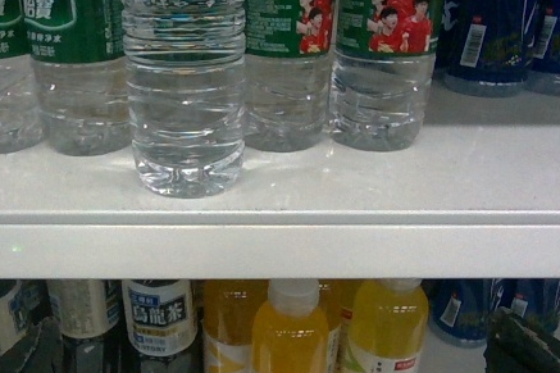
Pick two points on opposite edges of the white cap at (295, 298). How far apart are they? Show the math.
Actual size: about 3.7 cm
Edges: (269, 298), (318, 298)
Apparent size = 318 - 269 = 49 px
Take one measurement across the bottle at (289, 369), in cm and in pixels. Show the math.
Actual size: about 5.9 cm
Edges: (253, 367), (324, 372)
Apparent size = sqrt((324 - 253)^2 + (372 - 367)^2) = 71 px
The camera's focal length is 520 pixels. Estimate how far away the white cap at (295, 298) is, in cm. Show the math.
Distance from the camera = focal length * actual size / apparent size = 520 * 3.7 / 49 = 39.3 cm
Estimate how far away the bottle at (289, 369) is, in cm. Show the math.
Distance from the camera = focal length * actual size / apparent size = 520 * 5.9 / 71 = 43.2 cm
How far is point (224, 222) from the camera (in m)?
0.272
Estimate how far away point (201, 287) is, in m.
0.457
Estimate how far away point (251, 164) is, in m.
0.326
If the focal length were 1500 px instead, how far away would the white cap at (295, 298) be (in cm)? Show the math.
Distance from the camera = focal length * actual size / apparent size = 1500 * 3.7 / 49 = 113.3 cm
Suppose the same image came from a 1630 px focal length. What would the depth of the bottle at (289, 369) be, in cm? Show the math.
Distance from the camera = focal length * actual size / apparent size = 1630 * 5.9 / 71 = 135.5 cm
